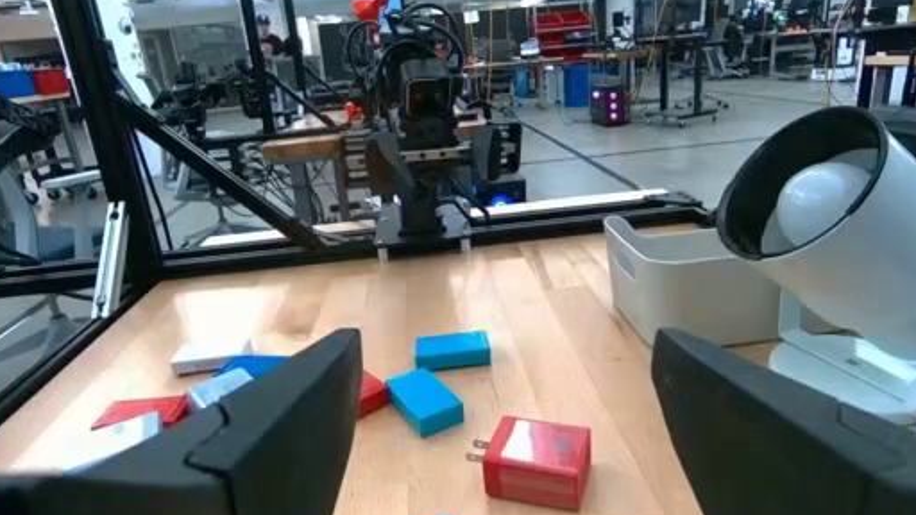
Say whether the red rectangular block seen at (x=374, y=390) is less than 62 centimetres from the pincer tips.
Yes.
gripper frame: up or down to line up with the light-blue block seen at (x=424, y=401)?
Down.
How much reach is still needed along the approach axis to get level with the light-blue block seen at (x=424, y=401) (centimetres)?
About 25.3 centimetres.
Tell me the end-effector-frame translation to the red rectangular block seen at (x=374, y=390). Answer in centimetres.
Left by 7.5 centimetres / down by 19.1 centimetres / forward by 27.3 centimetres.
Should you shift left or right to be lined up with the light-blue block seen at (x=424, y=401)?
Left.
